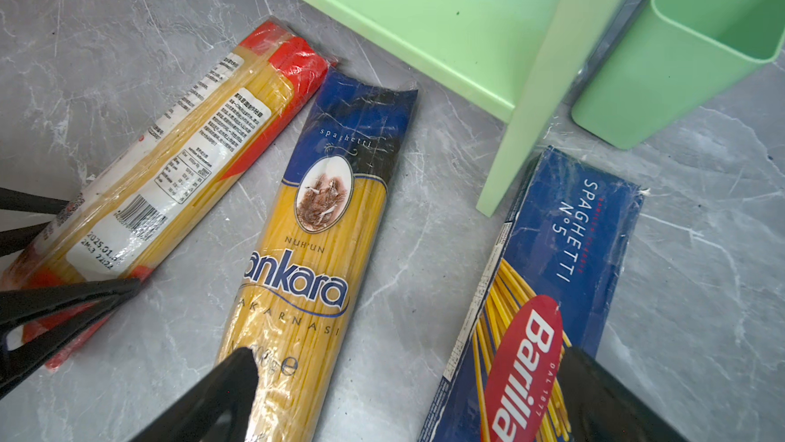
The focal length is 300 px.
fingertips to the Barilla box located at (539, 307), forward component along the gripper's pointing direction only? A rough figure will do. Write numbers in words. six centimetres
I need to center on the Barilla box located at (539, 307). Shift left or right? right
